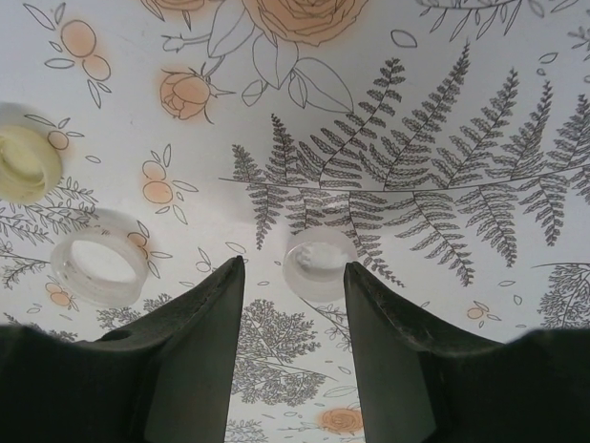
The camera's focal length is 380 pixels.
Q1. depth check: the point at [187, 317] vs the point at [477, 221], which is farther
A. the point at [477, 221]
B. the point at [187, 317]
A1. A.

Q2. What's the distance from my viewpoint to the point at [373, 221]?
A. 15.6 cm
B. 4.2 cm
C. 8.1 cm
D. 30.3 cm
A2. A.

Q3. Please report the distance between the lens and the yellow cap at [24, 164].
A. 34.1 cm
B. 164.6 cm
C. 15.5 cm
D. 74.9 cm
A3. C.

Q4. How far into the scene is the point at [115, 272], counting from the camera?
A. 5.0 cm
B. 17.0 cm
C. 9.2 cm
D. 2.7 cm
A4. B.

